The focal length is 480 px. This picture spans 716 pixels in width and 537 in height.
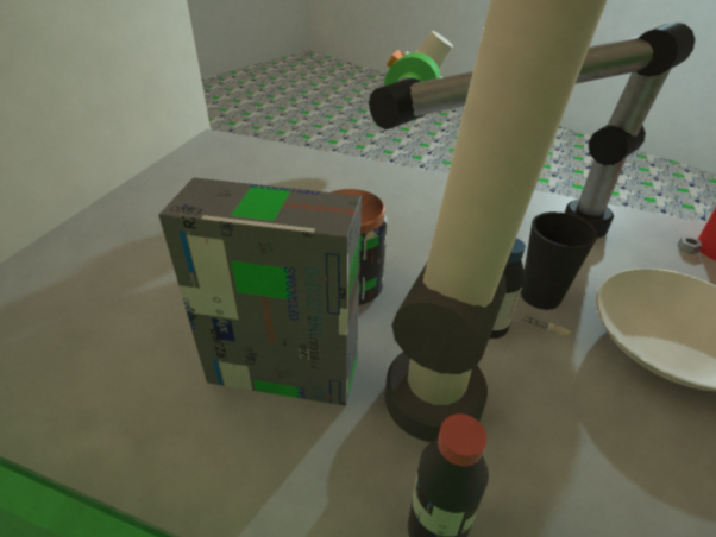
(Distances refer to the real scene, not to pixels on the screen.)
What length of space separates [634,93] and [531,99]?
443 mm

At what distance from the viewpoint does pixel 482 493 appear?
1.081 ft

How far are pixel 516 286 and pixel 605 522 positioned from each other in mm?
230

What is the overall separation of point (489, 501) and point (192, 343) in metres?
0.356

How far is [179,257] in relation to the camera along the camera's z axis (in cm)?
40.6

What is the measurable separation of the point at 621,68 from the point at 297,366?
516 millimetres

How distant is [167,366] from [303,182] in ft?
1.405

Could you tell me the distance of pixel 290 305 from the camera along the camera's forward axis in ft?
1.374

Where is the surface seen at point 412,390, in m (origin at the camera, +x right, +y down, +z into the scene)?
(0.053, 0.119, 0.471)

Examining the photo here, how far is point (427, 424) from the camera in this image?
448mm

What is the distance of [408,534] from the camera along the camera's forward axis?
0.403m

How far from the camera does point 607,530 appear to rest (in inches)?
16.09

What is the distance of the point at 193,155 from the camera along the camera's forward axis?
3.039 feet

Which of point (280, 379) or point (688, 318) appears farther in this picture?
point (688, 318)

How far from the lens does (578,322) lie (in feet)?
1.961

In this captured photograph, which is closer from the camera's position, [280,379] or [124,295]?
[280,379]

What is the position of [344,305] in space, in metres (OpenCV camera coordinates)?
(-0.012, 0.032, 0.407)

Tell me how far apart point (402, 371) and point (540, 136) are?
0.929 ft

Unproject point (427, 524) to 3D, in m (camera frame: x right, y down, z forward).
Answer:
(0.051, 0.189, 0.358)

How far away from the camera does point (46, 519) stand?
11.78 inches
